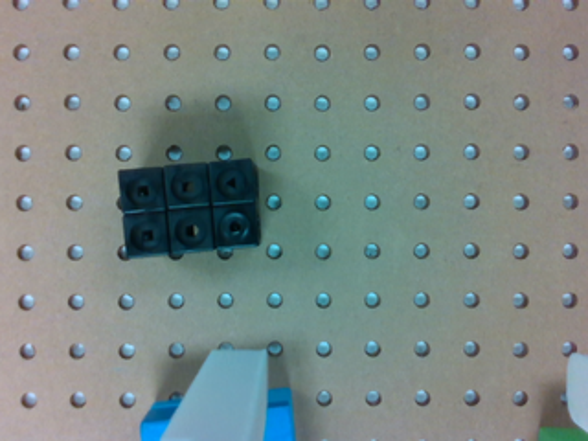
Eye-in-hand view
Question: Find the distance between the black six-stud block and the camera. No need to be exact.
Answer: Around 25cm.

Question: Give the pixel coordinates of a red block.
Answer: I don't see any red block in this image.

